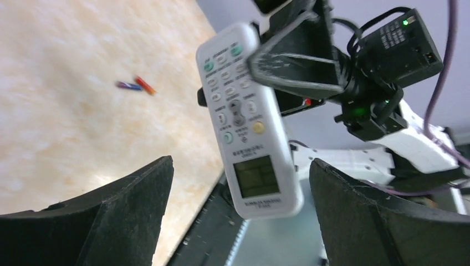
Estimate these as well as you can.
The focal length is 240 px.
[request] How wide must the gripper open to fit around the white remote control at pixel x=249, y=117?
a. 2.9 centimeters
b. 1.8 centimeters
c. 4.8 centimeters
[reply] c.
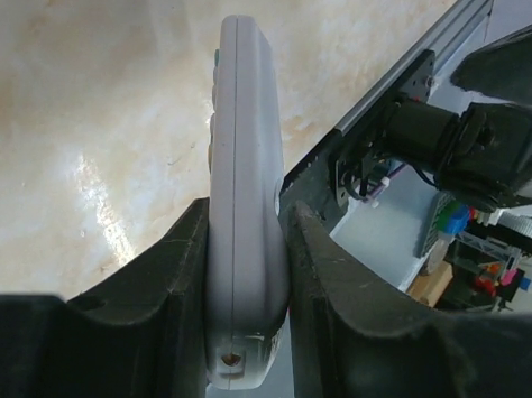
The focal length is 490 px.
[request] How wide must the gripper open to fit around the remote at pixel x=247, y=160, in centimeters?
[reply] 1.8 centimeters.
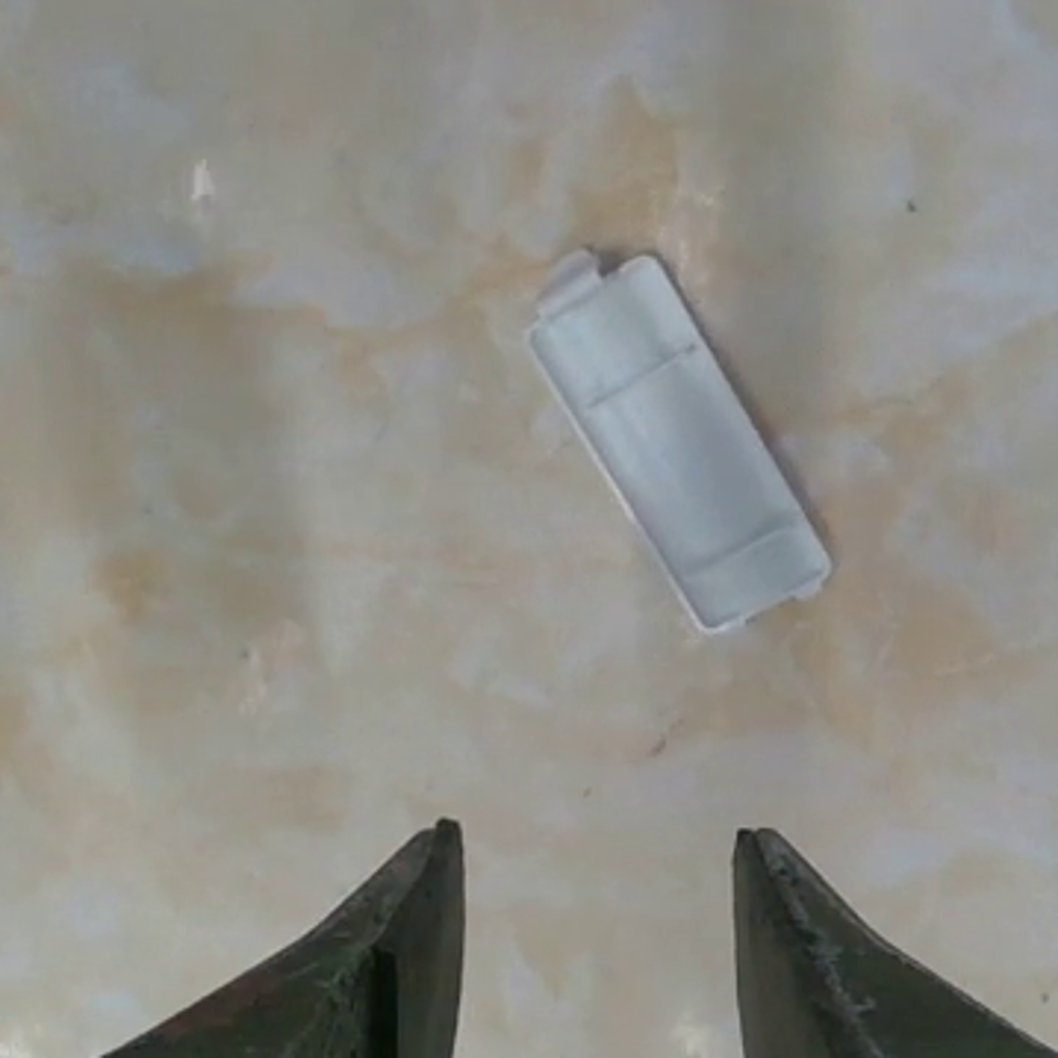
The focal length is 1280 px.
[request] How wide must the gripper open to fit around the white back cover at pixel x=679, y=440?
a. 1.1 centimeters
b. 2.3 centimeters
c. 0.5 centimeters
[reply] b.
